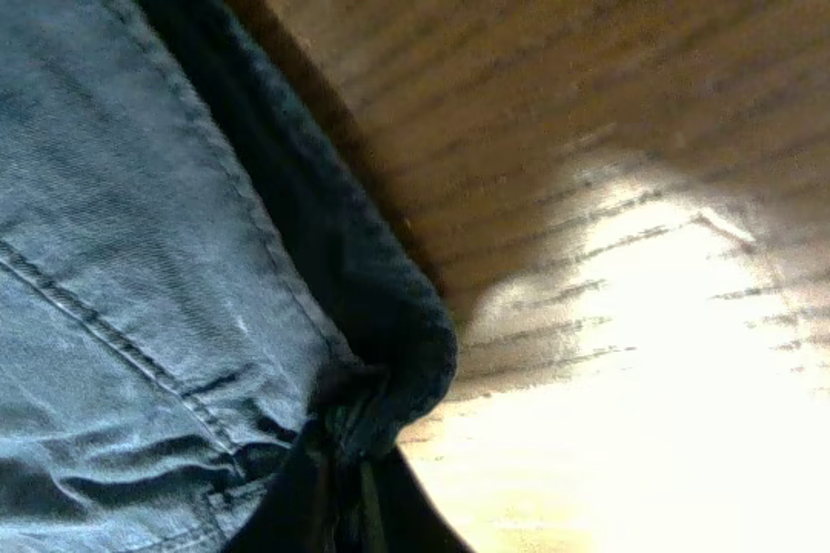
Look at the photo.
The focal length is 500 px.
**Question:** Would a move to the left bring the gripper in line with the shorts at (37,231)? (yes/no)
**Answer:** Yes

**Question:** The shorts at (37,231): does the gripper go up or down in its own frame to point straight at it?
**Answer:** Up

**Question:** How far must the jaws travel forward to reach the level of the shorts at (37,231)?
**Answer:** 2.1 cm

